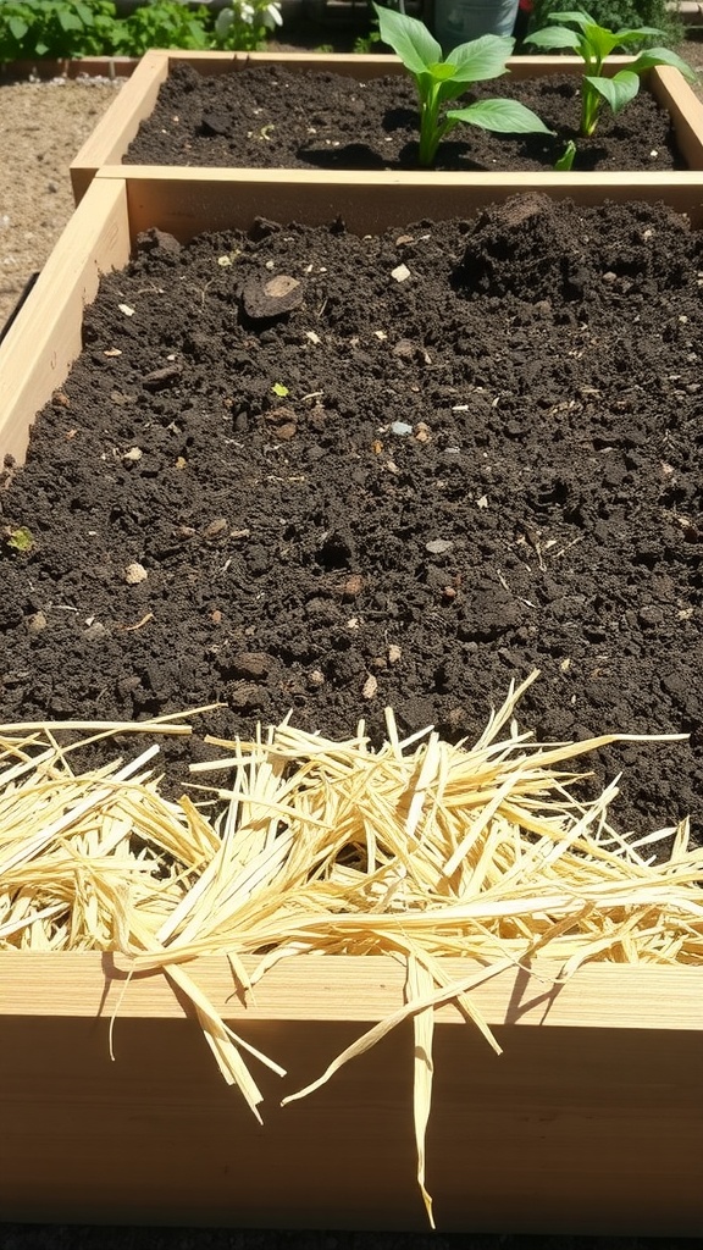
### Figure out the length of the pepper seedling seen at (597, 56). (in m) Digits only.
0.34

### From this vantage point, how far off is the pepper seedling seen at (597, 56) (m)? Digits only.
3.00

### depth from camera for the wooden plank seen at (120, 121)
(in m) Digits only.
2.99

